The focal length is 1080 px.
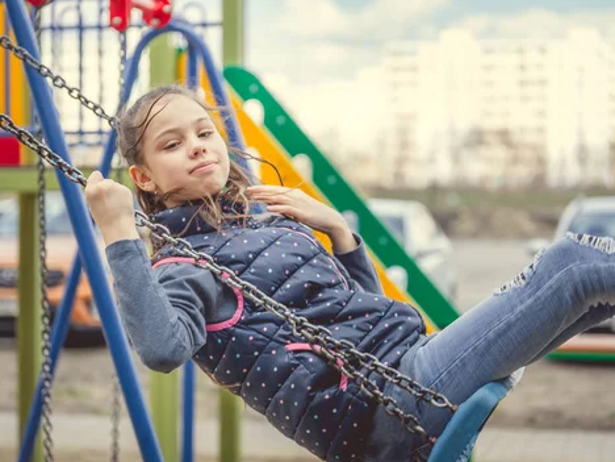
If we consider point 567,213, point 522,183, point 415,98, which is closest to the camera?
point 567,213

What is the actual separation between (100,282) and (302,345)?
65 centimetres

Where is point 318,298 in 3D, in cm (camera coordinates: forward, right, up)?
(231, 2, -14)

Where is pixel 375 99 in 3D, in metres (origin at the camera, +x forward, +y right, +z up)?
(50.61, 3.18, 6.17)

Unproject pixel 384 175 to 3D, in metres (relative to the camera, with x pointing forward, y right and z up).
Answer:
(47.05, 3.36, 2.41)

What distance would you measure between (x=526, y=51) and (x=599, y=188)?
23.4 meters

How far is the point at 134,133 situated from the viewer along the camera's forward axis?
7.88ft

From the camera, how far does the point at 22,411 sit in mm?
5219

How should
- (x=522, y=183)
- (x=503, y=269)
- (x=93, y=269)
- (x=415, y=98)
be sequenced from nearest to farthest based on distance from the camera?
(x=93, y=269), (x=503, y=269), (x=522, y=183), (x=415, y=98)

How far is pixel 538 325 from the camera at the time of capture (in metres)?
2.09

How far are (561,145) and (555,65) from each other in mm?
10360

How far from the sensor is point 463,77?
54.3 meters

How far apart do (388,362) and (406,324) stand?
0.11 metres

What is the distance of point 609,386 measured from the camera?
858cm

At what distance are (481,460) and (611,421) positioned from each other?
1870 millimetres

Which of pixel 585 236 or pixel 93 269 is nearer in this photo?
pixel 585 236

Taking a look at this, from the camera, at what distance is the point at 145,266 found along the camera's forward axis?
2062 millimetres

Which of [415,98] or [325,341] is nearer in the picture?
[325,341]

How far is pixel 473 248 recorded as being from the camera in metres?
29.5

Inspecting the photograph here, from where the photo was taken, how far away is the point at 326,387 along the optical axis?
2.25 metres

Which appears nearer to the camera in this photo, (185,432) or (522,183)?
(185,432)

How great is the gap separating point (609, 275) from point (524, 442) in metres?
4.27

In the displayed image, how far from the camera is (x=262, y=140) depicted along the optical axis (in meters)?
4.16
